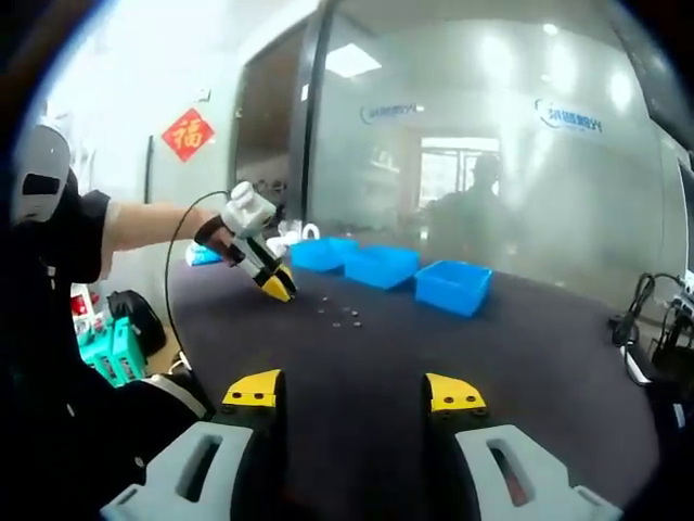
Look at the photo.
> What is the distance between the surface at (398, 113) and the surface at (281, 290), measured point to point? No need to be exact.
That's roughly 72 centimeters.
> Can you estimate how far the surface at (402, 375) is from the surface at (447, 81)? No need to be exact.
Just about 84 centimeters.
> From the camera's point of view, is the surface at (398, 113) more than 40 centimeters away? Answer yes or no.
yes
